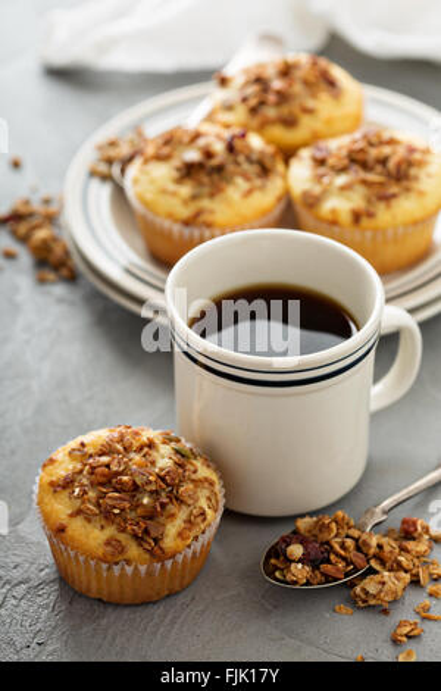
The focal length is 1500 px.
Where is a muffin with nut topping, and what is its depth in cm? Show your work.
Location: (130, 512)
Opposite edges: (37, 499), (216, 525)
Span in pixels = √((216 - 37)² + (525 - 499)²) = 181 px
Physical span ≈ 7.1 cm
Depth = focal length · physical span / span in pixels = 1500 · 7.1 / 181 = 58.8 cm
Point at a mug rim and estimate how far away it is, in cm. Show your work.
Location: (274, 360)
Opposite edges: (165, 296), (379, 316)
Span in pixels = √((379 - 165)² + (316 - 296)²) = 215 px
Physical span ≈ 8.3 cm
Depth = focal length · physical span / span in pixels = 1500 · 8.3 / 215 = 57.9 cm
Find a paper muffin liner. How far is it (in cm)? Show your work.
Location: (131, 575)
Opposite edges: (59, 571), (205, 560)
Span in pixels = √((205 - 59)² + (571 - 560)²) = 146 px
Physical span ≈ 5.7 cm
Depth = focal length · physical span / span in pixels = 1500 · 5.7 / 146 = 58.6 cm
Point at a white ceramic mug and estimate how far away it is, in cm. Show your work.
Location: (284, 397)
Opposite edges: (278, 230), (293, 512)
Span in pixels = √((293 - 278)² + (512 - 230)²) = 282 px
Physical span ≈ 11.5 cm
Depth = focal length · physical span / span in pixels = 1500 · 11.5 / 282 = 61.2 cm
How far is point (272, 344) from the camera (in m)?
0.615
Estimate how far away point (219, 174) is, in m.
0.737
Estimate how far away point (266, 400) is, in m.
0.585
